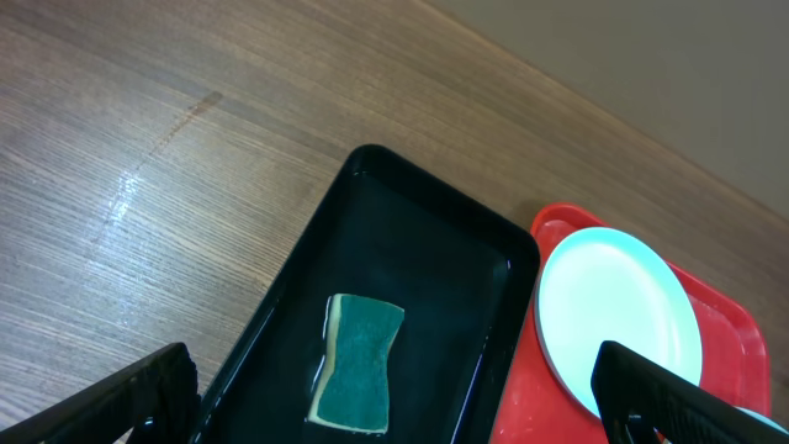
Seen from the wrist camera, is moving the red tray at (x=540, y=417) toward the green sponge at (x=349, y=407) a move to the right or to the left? Left
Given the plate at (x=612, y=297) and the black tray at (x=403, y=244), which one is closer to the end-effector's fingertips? The black tray
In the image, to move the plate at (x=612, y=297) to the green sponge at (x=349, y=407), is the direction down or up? Down
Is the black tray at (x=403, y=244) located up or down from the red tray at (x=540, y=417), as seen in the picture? Up
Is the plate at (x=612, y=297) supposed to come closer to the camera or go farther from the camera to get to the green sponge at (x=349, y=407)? Closer
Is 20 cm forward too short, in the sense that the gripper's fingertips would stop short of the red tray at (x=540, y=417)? No
